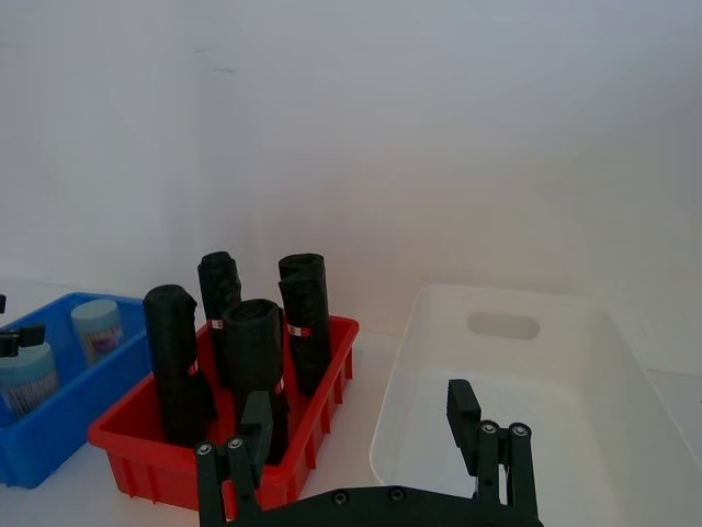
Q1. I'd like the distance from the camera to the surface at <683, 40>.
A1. I'd say 39.9 centimetres.

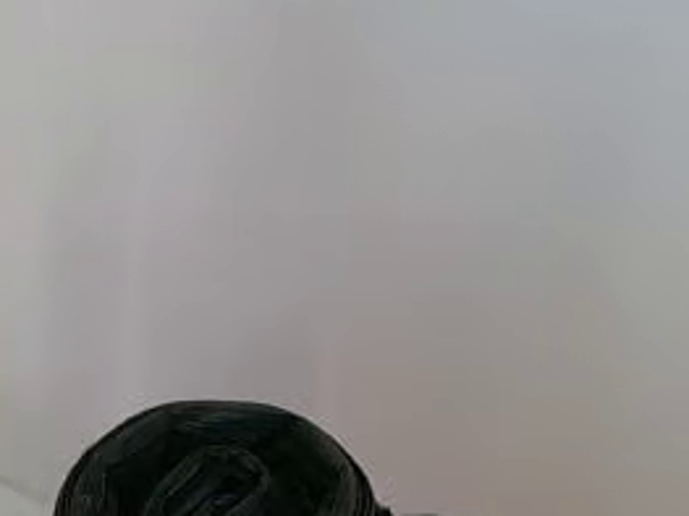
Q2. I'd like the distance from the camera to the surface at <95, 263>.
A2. I'd say 49.6 centimetres.

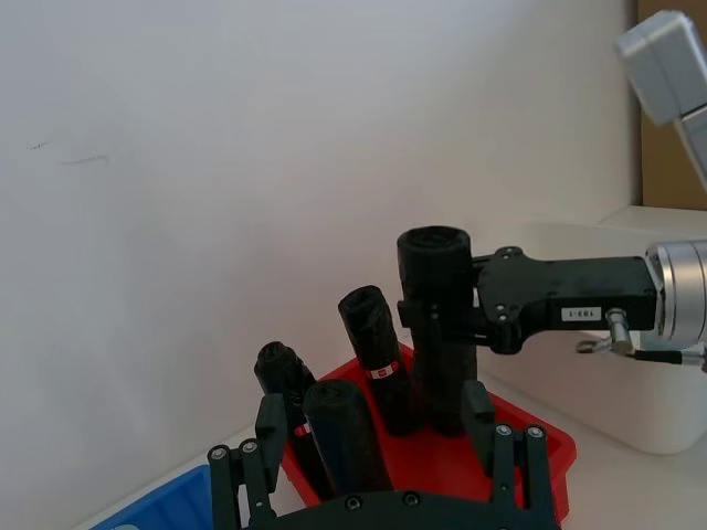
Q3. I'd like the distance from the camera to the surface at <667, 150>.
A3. I'd say 75.2 centimetres.

